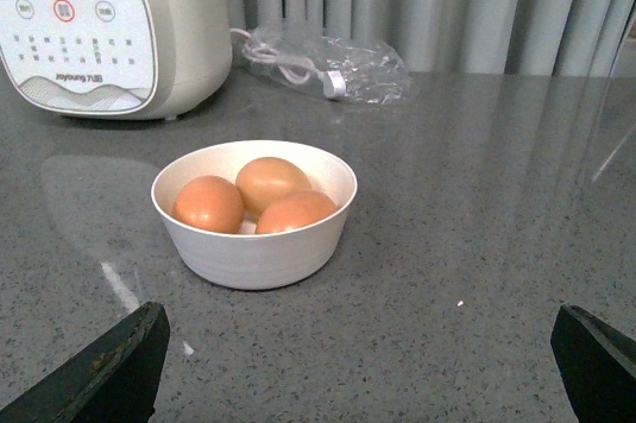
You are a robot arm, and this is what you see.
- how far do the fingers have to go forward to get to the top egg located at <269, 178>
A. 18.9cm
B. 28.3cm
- A. 18.9cm
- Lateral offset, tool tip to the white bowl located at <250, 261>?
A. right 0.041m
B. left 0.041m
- B. left 0.041m
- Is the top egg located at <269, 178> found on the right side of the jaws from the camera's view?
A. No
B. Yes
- A. No
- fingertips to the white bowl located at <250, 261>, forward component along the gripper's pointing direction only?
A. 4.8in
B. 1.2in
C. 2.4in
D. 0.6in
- A. 4.8in
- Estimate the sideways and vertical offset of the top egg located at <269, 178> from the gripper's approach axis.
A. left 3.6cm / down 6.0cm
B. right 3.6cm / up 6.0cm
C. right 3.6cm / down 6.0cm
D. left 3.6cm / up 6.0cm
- A. left 3.6cm / down 6.0cm
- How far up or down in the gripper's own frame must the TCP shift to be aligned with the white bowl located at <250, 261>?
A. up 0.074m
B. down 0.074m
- B. down 0.074m
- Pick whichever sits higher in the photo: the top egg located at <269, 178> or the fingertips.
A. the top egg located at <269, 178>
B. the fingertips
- A. the top egg located at <269, 178>
